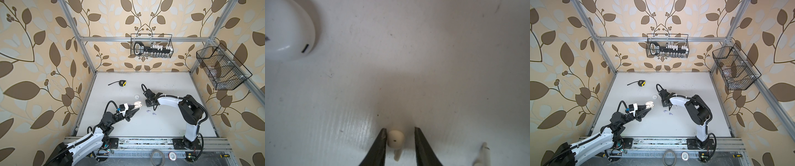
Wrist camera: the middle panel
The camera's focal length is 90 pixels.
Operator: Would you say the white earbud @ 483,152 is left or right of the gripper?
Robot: Confirmed: right.
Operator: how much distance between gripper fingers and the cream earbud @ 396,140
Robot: I'd put it at 0.6 cm.
